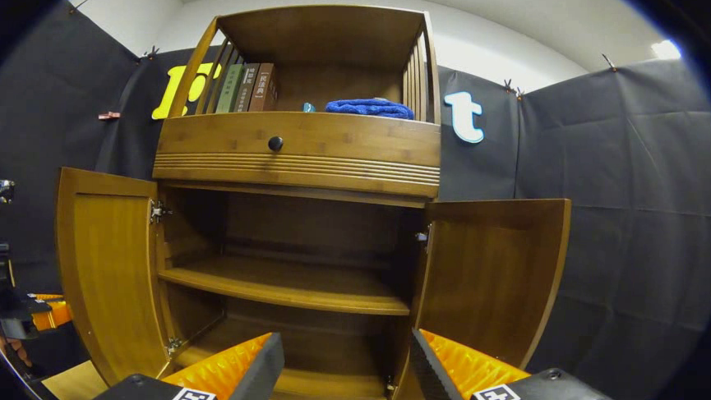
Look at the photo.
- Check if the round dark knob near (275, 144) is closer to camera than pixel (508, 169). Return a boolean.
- True
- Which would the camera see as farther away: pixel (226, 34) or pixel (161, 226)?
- Pixel (226, 34).
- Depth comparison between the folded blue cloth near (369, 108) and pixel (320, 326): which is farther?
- Pixel (320, 326).
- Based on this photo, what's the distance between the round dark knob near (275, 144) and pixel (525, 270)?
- 41.1cm.
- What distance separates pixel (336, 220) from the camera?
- 76.8cm.
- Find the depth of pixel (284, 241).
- 75.6cm.
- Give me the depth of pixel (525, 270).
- 20.2cm.
